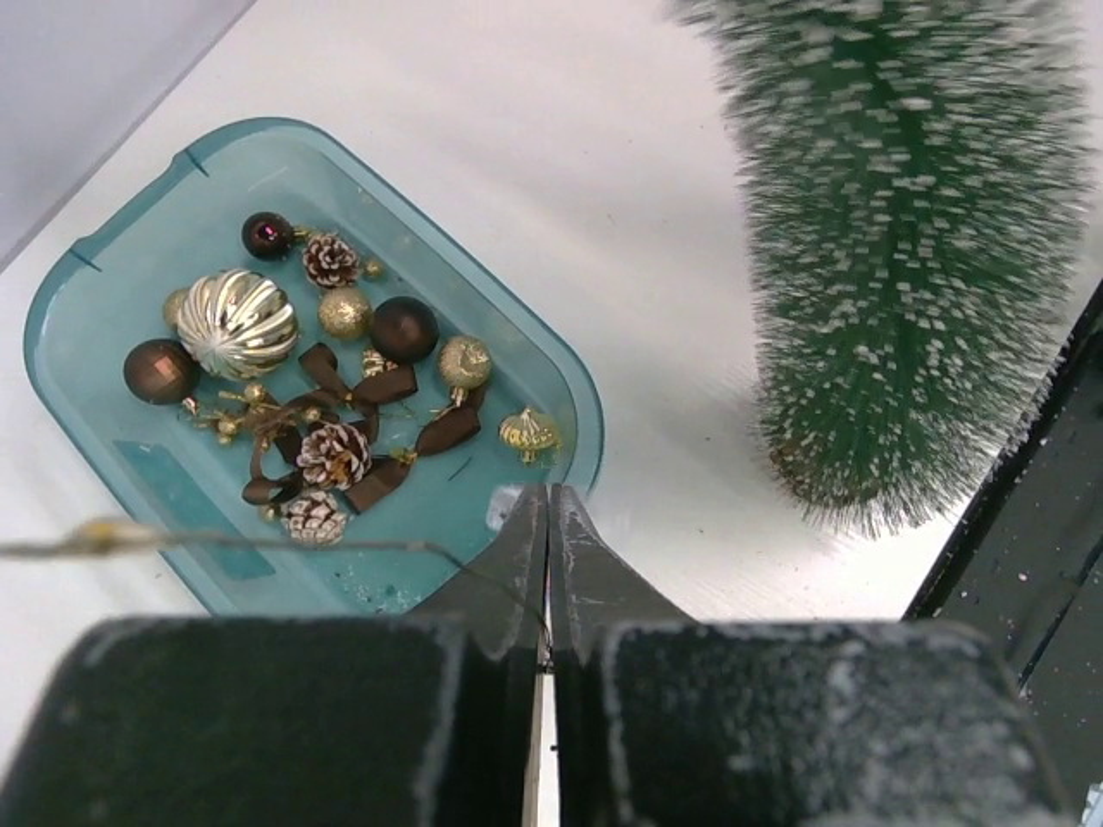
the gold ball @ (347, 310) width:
3.7 centimeters.
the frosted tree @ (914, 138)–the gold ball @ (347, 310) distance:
37.7 centimeters.
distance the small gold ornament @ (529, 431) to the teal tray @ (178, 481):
23.4 centimeters.
